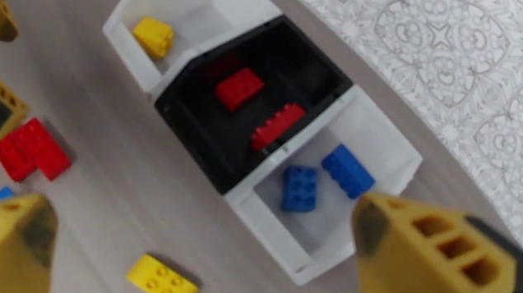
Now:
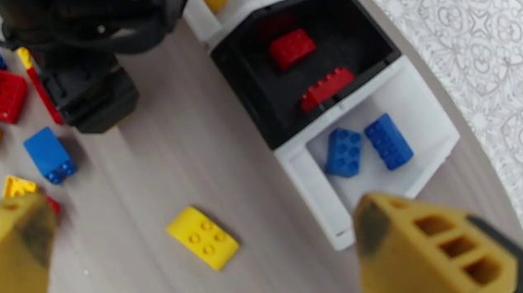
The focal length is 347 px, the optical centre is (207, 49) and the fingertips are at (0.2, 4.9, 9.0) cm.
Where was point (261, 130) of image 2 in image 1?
[210, 176]
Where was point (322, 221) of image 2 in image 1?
[279, 259]
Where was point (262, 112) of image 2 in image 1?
[208, 159]
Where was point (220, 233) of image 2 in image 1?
[177, 278]
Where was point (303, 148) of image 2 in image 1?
[252, 192]
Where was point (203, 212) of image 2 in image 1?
[159, 258]
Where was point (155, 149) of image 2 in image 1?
[109, 201]
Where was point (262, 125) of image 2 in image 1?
[209, 171]
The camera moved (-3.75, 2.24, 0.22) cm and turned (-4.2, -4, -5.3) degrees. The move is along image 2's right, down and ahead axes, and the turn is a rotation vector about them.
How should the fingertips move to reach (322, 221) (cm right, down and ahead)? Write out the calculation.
In image 1: (279, 259)
Lens distortion: too large to triangulate
Depth by eye ≈ 27.4 cm
Right of the camera ≈ 10.6 cm
Down from the camera ≈ 15.8 cm
From the fingertips = (right, down, depth) − fingertips = (10.6, 15.8, 27.4) − (0.2, 4.9, 9.0) = (10.4, 10.9, 18.4) cm
Between the fingers? no
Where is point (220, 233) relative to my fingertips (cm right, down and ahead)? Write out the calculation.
In image 1: (177, 278)
Lens distortion: too large to triangulate
Depth by eye ≈ 26.6 cm
Right of the camera ≈ 1.1 cm
Down from the camera ≈ 15.9 cm
From the fingertips = (right, down, depth) − fingertips = (1.1, 15.9, 26.6) − (0.2, 4.9, 9.0) = (0.9, 11.0, 17.6) cm
Between the fingers? no
